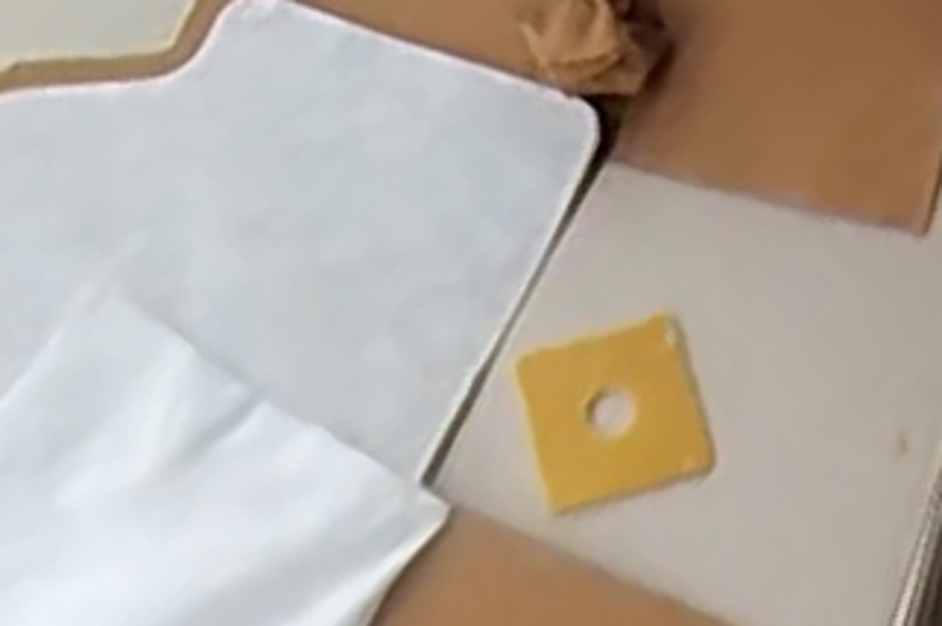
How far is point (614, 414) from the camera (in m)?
0.473
